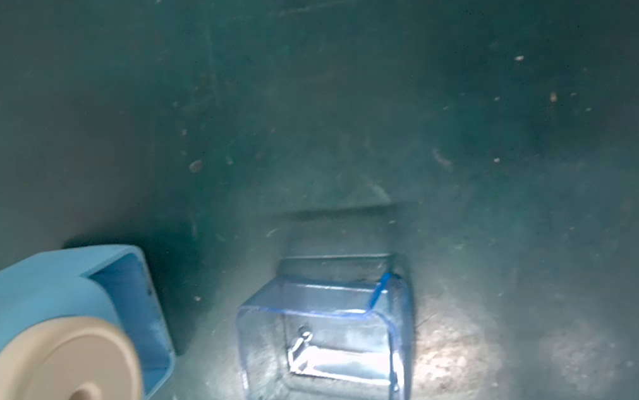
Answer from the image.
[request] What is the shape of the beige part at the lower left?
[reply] Round, like a disc
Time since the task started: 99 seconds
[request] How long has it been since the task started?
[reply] It has been 99 seconds since the task started.
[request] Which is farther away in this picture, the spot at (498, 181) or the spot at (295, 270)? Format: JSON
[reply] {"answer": "spot at (295, 270)"}
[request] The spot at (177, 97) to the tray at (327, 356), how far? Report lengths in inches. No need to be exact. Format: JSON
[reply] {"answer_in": 4}
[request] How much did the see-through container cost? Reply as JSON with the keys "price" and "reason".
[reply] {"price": null, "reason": "The price can't be told from the photo."}
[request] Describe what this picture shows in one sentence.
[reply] A clear, blue-tinted plastic container and a light-blue object with a round beige part sit at the bottom of the view, over a dark green, scuffed surface.
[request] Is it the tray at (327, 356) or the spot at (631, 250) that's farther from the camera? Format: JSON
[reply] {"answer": "tray at (327, 356)"}
